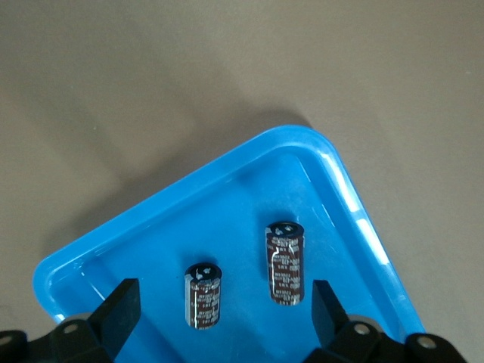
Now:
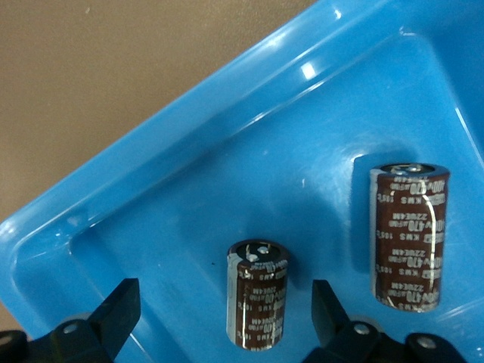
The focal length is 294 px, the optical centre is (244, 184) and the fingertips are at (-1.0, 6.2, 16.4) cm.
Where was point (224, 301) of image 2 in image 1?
[184, 300]
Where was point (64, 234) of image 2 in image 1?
[80, 262]
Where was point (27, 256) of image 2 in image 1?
[57, 278]
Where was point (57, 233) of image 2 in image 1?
[76, 262]
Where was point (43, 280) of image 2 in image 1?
[66, 291]
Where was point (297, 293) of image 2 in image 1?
[229, 293]
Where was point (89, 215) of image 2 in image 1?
[96, 250]
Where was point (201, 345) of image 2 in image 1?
[170, 326]
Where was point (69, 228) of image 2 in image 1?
[83, 259]
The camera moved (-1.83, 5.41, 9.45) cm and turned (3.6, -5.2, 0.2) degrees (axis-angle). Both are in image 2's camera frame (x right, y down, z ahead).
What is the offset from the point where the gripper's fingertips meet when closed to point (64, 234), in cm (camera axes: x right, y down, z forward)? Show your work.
Match in image 1: (80, 262)
Lens distortion: small
With the camera's turn undone = (80, 262) rotated by (-3.6, 5.2, -0.2) degrees = (111, 279)
Parallax in x = 111 - 64 = 47 px
Pixels from centre = 111 - 244 = -133 px
Depth = (focal length * move right - pixels from centre * move ahead) / parallax = (294 * (-1.83) - (-133) * 9.45) / 47 = (-538.02 - (-1256.85)) / 47 = 718.83 / 47 = 15.3 cm
Right of the camera = (x - centre x) * depth / focal length = (64 - 244) * 15.3 / 294 = -9.4 cm
Down from the camera = (y - centre y) * depth / focal length = (234 - 184) * 15.3 / 294 = 2.6 cm
From the fingertips = (right, down, depth) - fingertips = (-9.4, 2.6, 15.3) - (-1.0, 6.2, 16.4) = (-8.4, -3.6, -1.1) cm
If I closed now, would that point be between the fingertips? no
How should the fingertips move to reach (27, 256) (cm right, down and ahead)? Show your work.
Match in image 1: (57, 278)
Lens distortion: small
With the camera's turn undone = (57, 278) rotated by (-3.6, 5.2, -0.2) degrees = (89, 294)
Parallax in x = 89 - 27 = 62 px
Pixels from centre = 89 - 244 = -155 px
Depth = (focal length * move right - pixels from centre * move ahead) / parallax = (294 * (-1.83) - (-155) * 9.45) / 62 = (-538.02 - (-1464.75)) / 62 = 926.73 / 62 = 14.9 cm
Right of the camera = (x - centre x) * depth / focal length = (27 - 244) * 14.9 / 294 = -11.0 cm
Down from the camera = (y - centre y) * depth / focal length = (256 - 184) * 14.9 / 294 = 3.6 cm
From the fingertips = (right, down, depth) - fingertips = (-11.0, 3.6, 14.9) - (-1.0, 6.2, 16.4) = (-10.0, -2.6, -1.5) cm
If I closed now, would that point be between the fingertips? no
